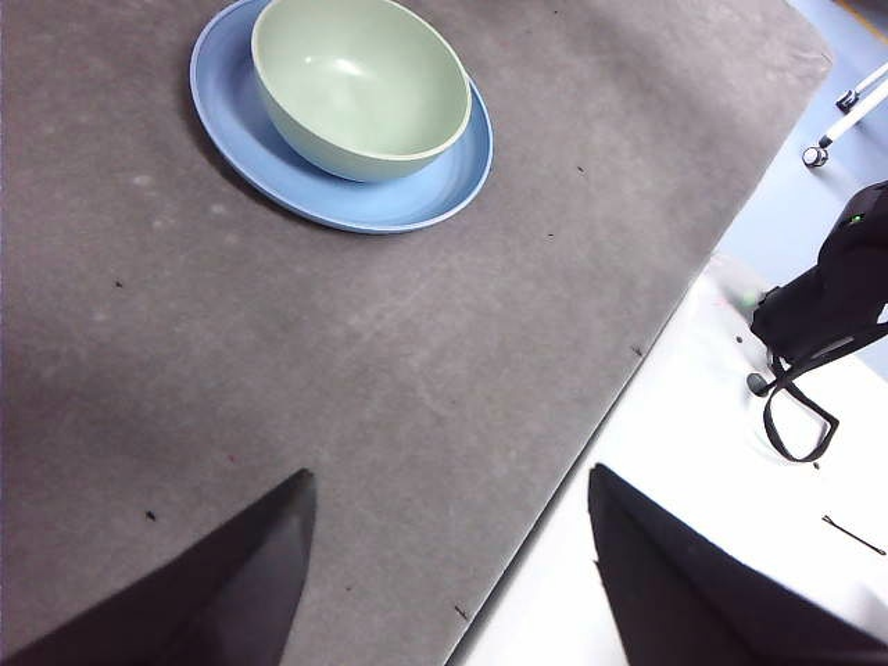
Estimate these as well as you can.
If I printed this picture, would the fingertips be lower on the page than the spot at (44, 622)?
no
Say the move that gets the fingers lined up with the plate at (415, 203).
left: 2.8 cm / up: 0.4 cm
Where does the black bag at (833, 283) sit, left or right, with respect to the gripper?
right
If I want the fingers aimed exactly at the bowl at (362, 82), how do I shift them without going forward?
left: 6.7 cm / up: 8.1 cm
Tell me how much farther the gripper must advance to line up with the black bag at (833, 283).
~31.4 cm
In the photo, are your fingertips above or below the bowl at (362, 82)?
below
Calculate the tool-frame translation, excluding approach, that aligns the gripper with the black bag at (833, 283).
right: 25.9 cm / down: 4.9 cm
